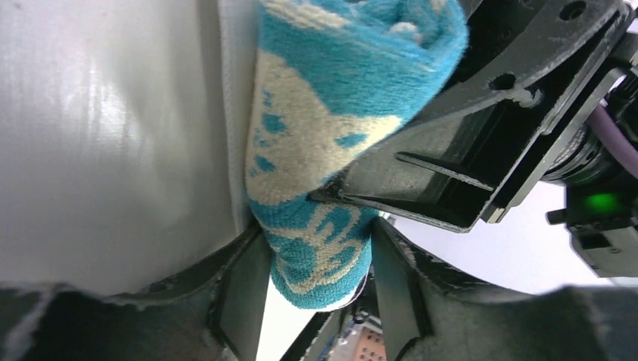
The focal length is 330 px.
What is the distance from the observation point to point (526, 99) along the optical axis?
12.2 centimetres

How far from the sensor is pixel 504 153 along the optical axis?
0.134m

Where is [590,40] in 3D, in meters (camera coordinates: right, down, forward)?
(0.094, -0.050, 0.113)

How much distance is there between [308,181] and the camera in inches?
4.28

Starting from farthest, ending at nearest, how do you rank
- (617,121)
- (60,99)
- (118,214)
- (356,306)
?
(356,306) → (617,121) → (118,214) → (60,99)

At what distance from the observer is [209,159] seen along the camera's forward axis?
0.109 m

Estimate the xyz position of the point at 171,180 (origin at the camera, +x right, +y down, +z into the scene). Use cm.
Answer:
(-4.5, 0.0, 9.6)

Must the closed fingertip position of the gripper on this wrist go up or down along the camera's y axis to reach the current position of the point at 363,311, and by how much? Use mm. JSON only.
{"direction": "down", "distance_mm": 194}

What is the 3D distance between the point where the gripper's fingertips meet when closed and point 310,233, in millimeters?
24

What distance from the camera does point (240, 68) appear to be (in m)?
0.109

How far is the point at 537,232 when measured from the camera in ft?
2.375

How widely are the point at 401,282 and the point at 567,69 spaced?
10.2 centimetres

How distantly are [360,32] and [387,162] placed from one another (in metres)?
0.057

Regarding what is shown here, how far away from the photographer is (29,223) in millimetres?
65

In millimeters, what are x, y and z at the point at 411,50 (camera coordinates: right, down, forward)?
(22, -33, 80)

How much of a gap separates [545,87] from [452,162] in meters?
0.044

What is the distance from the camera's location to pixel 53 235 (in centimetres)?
7.0

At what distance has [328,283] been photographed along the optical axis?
13.9cm

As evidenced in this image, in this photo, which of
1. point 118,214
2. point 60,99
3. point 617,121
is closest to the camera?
point 60,99

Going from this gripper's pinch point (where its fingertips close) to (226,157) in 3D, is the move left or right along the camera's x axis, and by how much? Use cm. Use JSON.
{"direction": "left", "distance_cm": 3.3}

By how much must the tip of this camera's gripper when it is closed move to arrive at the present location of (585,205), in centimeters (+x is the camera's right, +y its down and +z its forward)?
(17.0, -0.3, 5.7)

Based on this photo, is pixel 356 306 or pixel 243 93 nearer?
pixel 243 93

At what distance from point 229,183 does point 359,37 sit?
0.240 feet

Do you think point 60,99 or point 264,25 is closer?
point 60,99

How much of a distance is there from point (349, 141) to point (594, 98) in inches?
4.16

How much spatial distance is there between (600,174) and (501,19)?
0.118m

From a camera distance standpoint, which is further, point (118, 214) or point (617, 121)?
point (617, 121)
